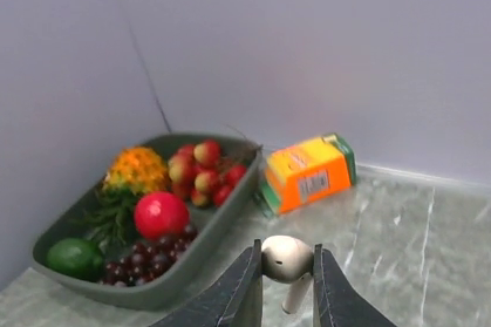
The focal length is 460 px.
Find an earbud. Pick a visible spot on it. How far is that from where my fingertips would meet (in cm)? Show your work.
Where the fingertips would meet: pixel (287, 260), depth ~ 14.9 cm
Earbud: pixel (286, 254), depth ~ 13.7 cm
Forward = object depth - fingertip depth = 13.7 - 14.9 = -1.2 cm
Right of the fingertips ~ 0.0 cm
Down from the fingertips ~ -0.3 cm
Total distance = sqrt(forward**2 + right**2 + down**2) = sqrt((-1.2)**2 + 0.0**2 + (-0.3)**2) = 1.2 cm
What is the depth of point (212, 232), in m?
0.645
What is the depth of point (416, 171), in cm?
77.0
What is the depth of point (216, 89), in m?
0.857
